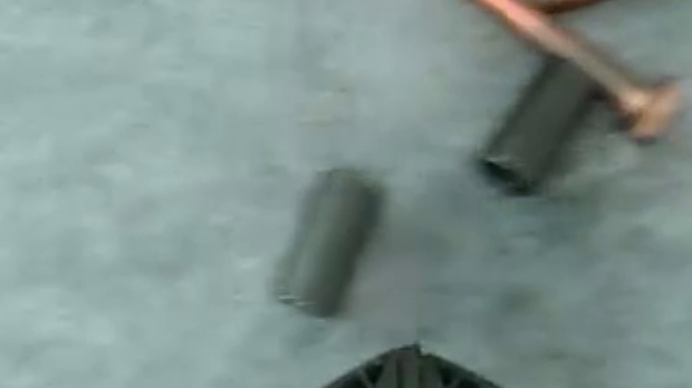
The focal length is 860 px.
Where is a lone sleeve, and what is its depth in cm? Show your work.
Pixel: (329, 242)
Endpoints: (301, 311), (357, 170)
Size in the image = sqrt((357 - 301)^2 + (311 - 170)^2) = 152 px
Physical size ≈ 3.7 cm
Depth = focal length * physical size / size in the image = 860 * 3.7 / 152 = 20.9 cm
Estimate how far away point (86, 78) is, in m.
0.226
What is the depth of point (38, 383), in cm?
20.9
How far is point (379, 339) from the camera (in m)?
0.221
